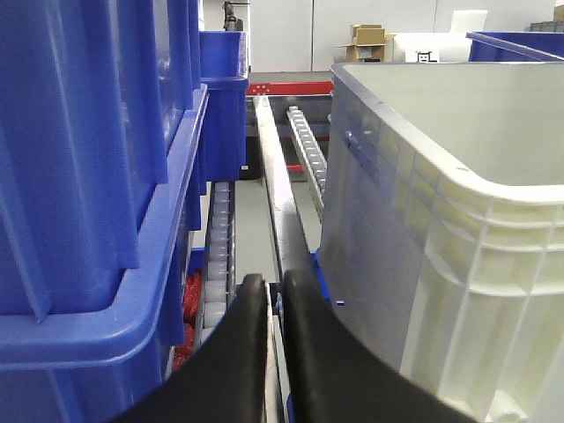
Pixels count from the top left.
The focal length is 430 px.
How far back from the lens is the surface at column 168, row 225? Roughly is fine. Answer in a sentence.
Seen from the camera, the surface at column 168, row 225 lies at a depth of 26cm.
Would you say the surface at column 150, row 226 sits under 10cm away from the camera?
No.
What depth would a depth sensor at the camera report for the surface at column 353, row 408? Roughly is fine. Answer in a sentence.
Looking through the camera, the surface at column 353, row 408 is about 6cm away.
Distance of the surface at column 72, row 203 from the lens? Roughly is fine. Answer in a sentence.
The depth of the surface at column 72, row 203 is 17cm.
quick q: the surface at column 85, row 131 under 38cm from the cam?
Yes.
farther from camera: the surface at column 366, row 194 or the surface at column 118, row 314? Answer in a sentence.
Of the surface at column 366, row 194 and the surface at column 118, row 314, the camera is farther from the surface at column 366, row 194.
